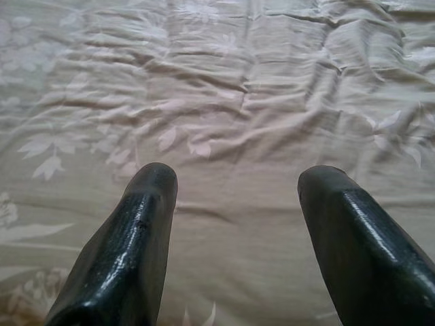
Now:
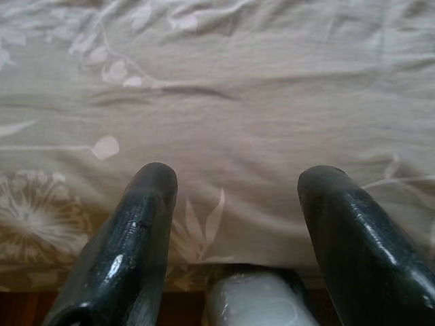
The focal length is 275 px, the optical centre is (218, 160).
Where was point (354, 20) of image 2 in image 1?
[335, 160]
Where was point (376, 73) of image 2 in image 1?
hidden
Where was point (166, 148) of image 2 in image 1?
[174, 261]
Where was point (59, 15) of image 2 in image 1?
[103, 130]
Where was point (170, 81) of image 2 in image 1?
[183, 201]
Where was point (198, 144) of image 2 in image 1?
[200, 260]
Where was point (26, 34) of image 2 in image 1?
[75, 145]
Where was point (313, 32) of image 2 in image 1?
[301, 169]
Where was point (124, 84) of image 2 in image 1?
hidden
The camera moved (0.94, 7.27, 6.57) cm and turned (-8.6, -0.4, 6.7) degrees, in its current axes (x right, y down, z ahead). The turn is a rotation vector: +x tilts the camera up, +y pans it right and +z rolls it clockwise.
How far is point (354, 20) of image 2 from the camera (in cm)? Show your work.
Same point in image 1: (335, 160)
Lens distortion: small
Without the rotation = (335, 160) rotated by (8.6, 0.4, -6.7) degrees = (336, 104)
Disparity in y = 104 - 20 = 84 px
Pixels from centre = 104 - 160 = -56 px
Depth = (focal length * move down - pixels from centre * move ahead) / disparity = (275 * 7.27 - (-56) * 6.57) / 84 = (1999.25 - (-367.92)) / 84 = 2367.17 / 84 = 28.2 cm
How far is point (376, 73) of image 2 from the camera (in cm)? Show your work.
Same point in image 1: hidden, so can't triangulate
Depth by eye ~ 24.7 cm
